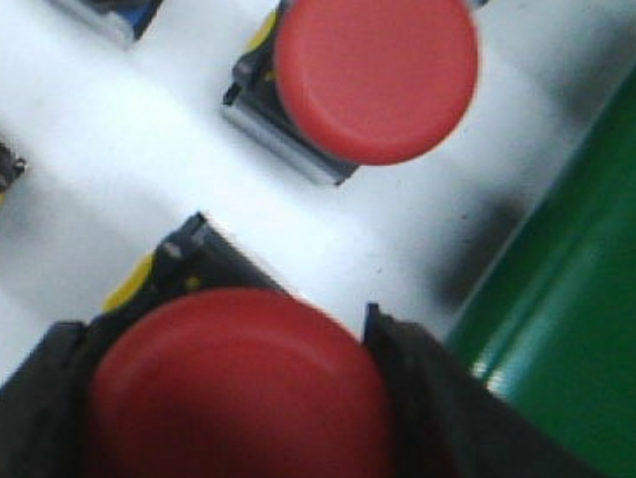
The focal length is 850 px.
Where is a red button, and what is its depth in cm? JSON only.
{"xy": [237, 466], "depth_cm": 10.0}
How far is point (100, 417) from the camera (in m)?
0.10
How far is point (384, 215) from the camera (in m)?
0.23
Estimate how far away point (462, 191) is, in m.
0.24
